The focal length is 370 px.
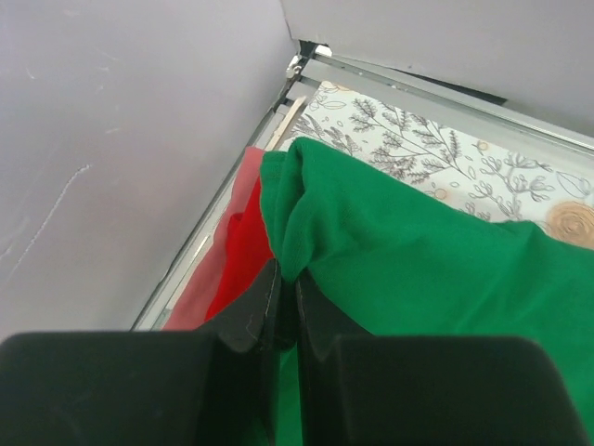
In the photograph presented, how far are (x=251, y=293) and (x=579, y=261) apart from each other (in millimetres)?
217

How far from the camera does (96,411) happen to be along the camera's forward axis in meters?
0.03

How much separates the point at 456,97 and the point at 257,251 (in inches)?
9.07

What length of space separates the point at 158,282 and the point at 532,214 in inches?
12.76

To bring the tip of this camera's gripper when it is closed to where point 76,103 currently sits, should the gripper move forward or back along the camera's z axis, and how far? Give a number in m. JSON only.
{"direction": "forward", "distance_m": 0.052}

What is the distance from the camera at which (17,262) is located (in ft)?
0.69

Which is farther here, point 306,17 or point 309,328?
point 306,17

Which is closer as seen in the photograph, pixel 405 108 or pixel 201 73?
pixel 201 73

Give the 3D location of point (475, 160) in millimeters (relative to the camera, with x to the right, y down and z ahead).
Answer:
(151, -54, 294)

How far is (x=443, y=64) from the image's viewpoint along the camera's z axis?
1.025 feet

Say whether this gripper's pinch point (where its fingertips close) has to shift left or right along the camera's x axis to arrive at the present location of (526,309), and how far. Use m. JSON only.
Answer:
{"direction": "right", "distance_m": 0.138}

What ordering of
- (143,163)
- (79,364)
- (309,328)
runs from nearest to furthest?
1. (79,364)
2. (309,328)
3. (143,163)

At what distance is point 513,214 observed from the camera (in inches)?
10.85

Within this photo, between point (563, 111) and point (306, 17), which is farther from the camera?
point (306, 17)

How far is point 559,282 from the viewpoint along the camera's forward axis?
0.21 meters

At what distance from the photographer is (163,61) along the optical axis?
0.24 m

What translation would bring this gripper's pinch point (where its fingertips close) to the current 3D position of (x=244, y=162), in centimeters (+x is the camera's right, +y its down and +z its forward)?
(-3.4, -6.8, 13.5)

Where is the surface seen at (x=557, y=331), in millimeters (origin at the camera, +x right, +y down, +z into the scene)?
(156, 61, 210)

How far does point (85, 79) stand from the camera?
200 mm

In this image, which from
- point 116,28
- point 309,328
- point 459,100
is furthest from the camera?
point 459,100

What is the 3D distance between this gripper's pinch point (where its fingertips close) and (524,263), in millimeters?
148

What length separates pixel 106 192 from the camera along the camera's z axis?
0.25 m

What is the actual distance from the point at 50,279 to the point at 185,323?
9.3cm

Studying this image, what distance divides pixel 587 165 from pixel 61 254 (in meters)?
0.39

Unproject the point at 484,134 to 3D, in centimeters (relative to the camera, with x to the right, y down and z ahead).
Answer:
(16.5, -7.8, 30.6)

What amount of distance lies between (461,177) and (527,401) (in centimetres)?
29.3

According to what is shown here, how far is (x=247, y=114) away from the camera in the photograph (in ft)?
1.19
